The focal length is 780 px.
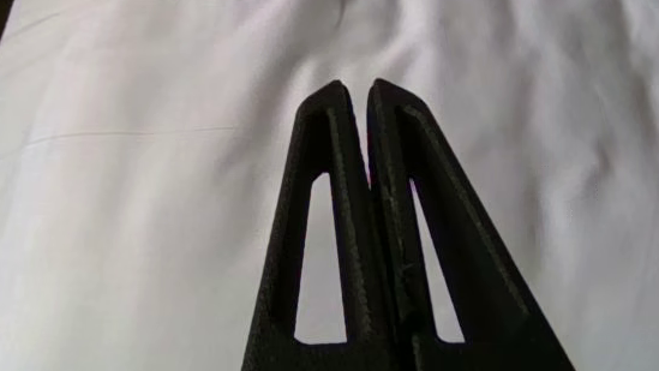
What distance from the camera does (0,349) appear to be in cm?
30.7

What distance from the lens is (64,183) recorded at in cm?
35.2

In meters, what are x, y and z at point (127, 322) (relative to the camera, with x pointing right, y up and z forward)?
(-0.083, -0.056, 0.314)

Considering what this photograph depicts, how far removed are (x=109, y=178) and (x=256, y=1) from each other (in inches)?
5.28

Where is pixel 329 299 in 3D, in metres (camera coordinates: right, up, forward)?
(-0.001, -0.050, 0.347)

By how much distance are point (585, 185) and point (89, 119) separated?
0.24 metres

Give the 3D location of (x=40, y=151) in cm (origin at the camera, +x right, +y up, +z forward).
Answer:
(-13.9, 1.6, 36.2)

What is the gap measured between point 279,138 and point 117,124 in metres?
0.08

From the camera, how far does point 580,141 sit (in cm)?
37.4

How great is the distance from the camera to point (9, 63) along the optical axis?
397mm

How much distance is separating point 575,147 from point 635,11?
0.11 meters

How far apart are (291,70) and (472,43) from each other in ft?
0.32

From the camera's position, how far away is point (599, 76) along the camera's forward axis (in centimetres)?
39.9

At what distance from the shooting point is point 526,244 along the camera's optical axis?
0.34m

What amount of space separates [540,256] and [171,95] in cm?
19.1

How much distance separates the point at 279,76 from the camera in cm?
39.2

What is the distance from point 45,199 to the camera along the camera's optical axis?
0.35m

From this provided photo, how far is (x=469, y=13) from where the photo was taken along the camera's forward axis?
42.4 centimetres
